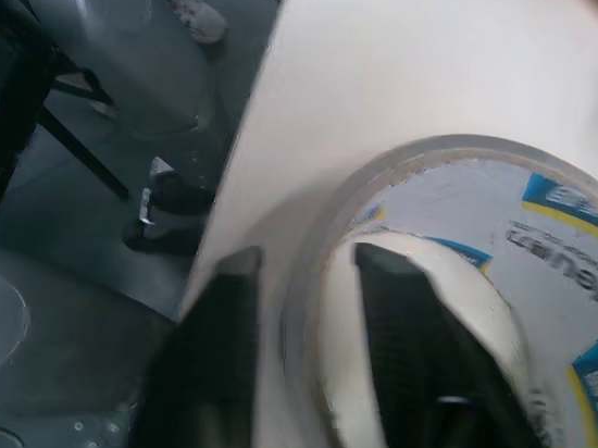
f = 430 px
Question: How much distance separates the camera from the grey tape roll at x=547, y=252 (inches)? Round it. Format: JSON
Answer: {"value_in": 4}

Question: Is the spot at pixel x=197, y=111 or the spot at pixel x=576, y=252 the nearer one? Format: JSON
Answer: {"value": "spot at pixel x=576, y=252"}

Question: Guess how far the spot at pixel x=114, y=249 is from the lens. I need it in inches. Round it. Format: JSON
Answer: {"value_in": 32}

Question: Based on this photo, what's the distance between the spot at pixel x=577, y=384 and the spot at pixel x=197, y=111 (inches)? Round it. Format: JSON
Answer: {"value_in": 15}

Question: the spot at pixel x=577, y=384 vs the spot at pixel x=500, y=159, which is further away
Format: JSON
Answer: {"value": "spot at pixel x=577, y=384"}

Question: please estimate depth for the spot at pixel x=209, y=86
I need it in inches. Round it. Format: JSON
Answer: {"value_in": 16}

